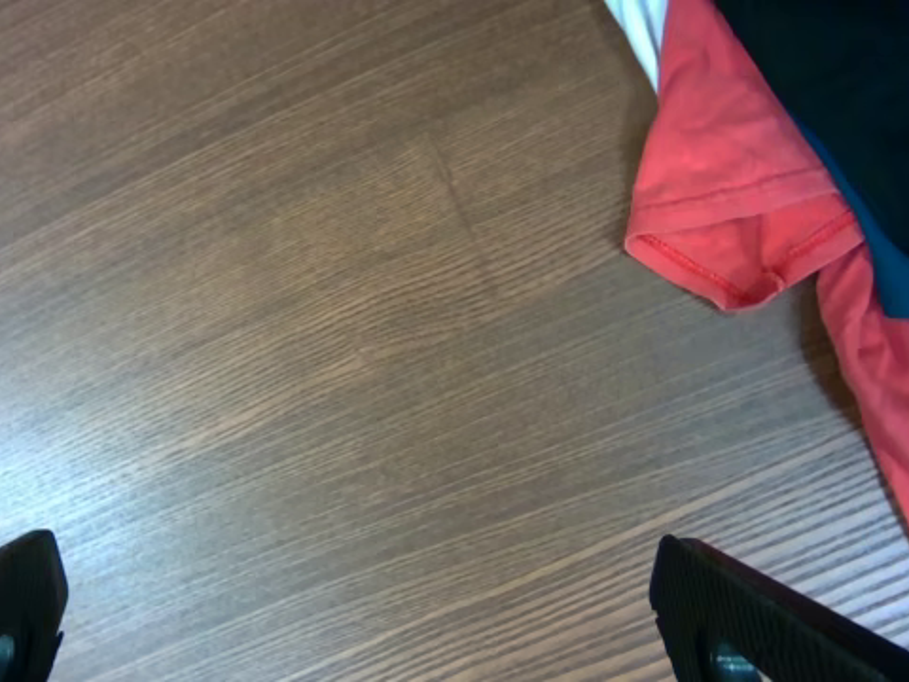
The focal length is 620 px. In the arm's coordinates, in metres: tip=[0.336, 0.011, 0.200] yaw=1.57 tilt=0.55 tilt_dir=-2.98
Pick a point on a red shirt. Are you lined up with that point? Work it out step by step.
Red shirt: pixel (737, 190)
Spot straight below the gripper: (414, 455)
Error right in the image ≈ 0.155 m
Error up in the image ≈ 0.127 m
Image right, in the arm's axes = (cos(yaw), sin(yaw)) = (cos(1.57), sin(1.57)) = (0.001, 1.000)
Image up, in the arm's axes = (-sin(yaw), cos(yaw)) = (-1.000, 0.001)
Move = error right × image right + error up × image up = 0.155 × (0.001, 1.000) + 0.127 × (-1.000, 0.001) = (-0.127, 0.155) m
New position = tip + move = (0.336, 0.011) + (-0.127, 0.155) = (0.209, 0.166) m
Length of the move = √((-0.127)² + 0.155²) = 0.200 m
Lined up (within 0.02 m)? 0.200 ≥ 0.02, so no
